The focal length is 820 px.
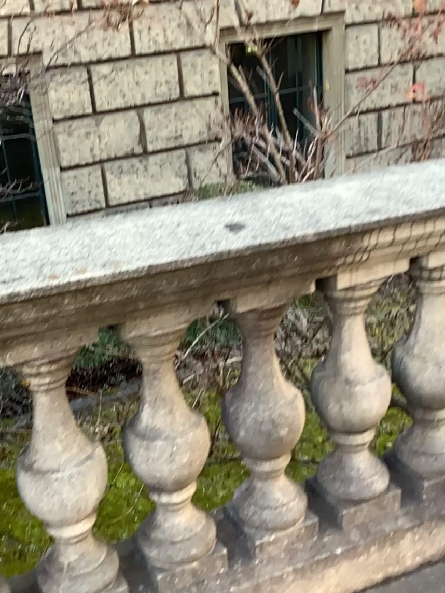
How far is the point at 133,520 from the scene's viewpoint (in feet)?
7.26

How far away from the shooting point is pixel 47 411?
5.79ft

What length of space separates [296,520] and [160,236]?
91cm

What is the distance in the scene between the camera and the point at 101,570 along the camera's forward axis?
1868 mm

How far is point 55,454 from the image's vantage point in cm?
175

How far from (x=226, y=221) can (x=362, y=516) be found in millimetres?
928

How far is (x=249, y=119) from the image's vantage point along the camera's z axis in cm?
264

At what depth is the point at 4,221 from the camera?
330 cm

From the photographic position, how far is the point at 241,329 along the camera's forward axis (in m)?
1.94

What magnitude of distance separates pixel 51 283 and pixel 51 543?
0.71 metres

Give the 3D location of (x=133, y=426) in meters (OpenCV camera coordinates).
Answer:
(-0.20, 0.30, 1.87)

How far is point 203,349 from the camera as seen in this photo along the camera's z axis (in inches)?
123

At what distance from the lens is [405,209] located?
70.7 inches

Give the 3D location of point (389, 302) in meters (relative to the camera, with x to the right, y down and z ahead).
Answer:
(0.42, 0.01, 2.08)

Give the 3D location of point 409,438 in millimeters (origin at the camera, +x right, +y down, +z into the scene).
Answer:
(503, 383, 2248)
